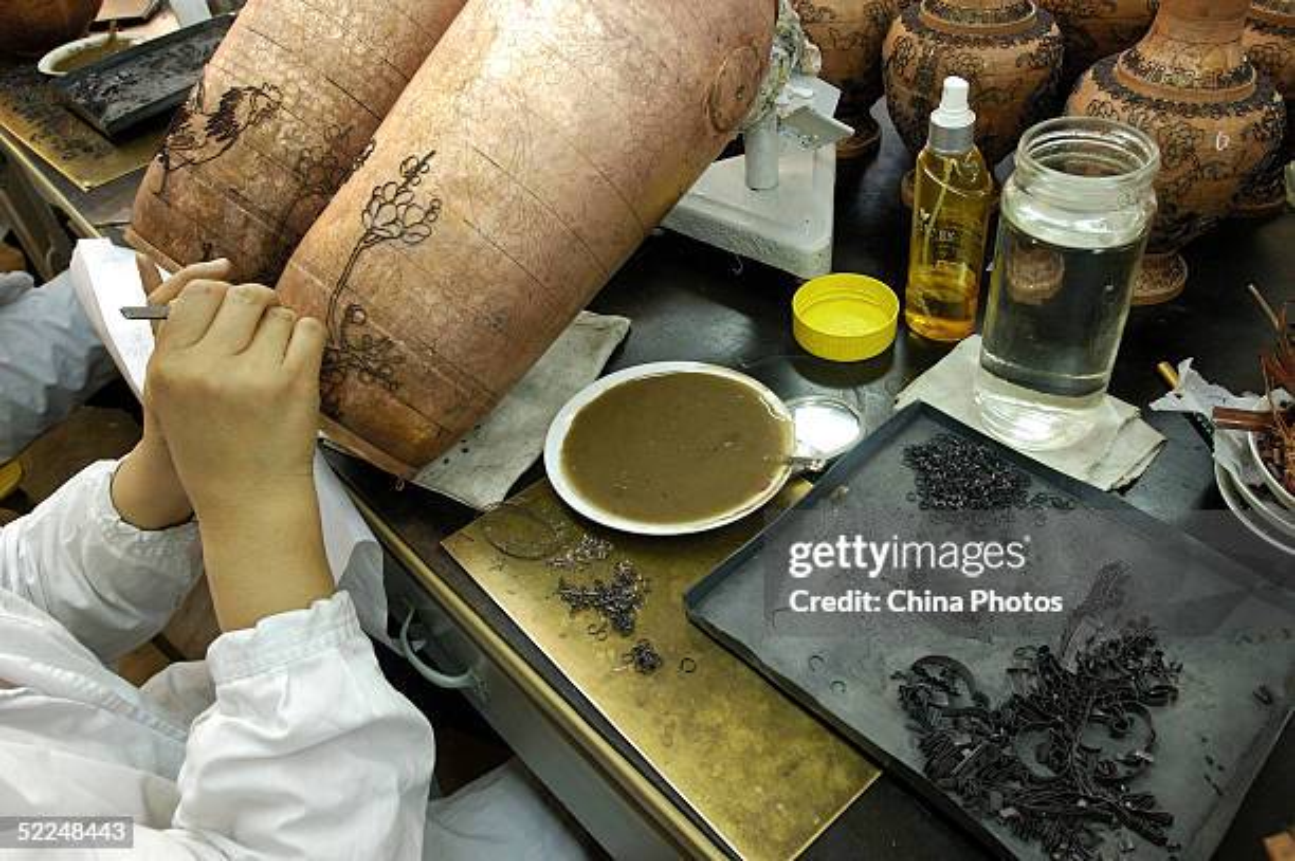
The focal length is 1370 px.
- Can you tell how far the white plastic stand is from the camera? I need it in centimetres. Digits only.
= 88.0
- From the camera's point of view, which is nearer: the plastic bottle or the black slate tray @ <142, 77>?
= plastic bottle
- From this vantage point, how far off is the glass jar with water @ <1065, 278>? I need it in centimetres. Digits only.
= 70.1
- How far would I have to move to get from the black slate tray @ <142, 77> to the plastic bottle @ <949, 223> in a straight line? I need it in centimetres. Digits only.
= 71.1
